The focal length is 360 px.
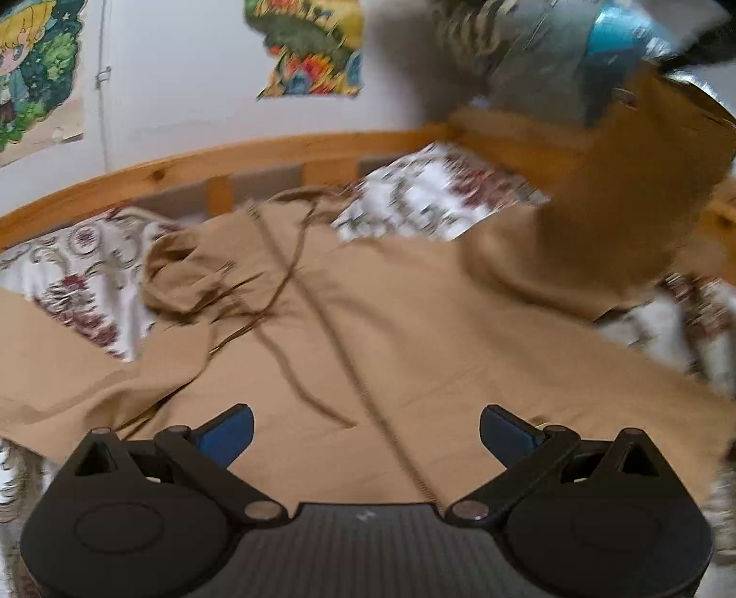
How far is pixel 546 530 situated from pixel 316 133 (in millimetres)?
753

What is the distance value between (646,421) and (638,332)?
136 millimetres

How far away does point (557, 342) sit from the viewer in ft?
1.217

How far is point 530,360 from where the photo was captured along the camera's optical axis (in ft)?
1.171

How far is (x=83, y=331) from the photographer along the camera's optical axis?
32.7 centimetres

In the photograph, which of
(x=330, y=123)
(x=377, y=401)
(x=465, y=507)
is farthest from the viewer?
(x=330, y=123)

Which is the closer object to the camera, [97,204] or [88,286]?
[88,286]

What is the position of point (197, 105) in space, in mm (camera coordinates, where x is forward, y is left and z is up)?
(550, 324, 375)

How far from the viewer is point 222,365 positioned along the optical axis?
1.118 feet

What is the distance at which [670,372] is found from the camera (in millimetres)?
290

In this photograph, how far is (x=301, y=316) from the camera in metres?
0.425

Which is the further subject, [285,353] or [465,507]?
[285,353]

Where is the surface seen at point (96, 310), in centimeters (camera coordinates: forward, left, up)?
(36.0, 35.0, -0.9)

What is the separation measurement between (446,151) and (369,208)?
0.223 meters

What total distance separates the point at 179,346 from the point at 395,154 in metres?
0.606

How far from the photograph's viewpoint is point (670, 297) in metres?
0.343

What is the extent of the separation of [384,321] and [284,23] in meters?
0.638

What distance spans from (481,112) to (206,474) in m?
0.869

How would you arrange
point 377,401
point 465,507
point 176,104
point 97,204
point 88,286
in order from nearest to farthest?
point 465,507 < point 377,401 < point 88,286 < point 97,204 < point 176,104

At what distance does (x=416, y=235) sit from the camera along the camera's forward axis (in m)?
0.558

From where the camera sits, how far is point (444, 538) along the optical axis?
49 millimetres

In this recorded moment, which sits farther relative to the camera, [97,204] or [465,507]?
[97,204]

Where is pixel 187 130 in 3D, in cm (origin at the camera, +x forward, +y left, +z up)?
(56.1, 34.2, 32.8)
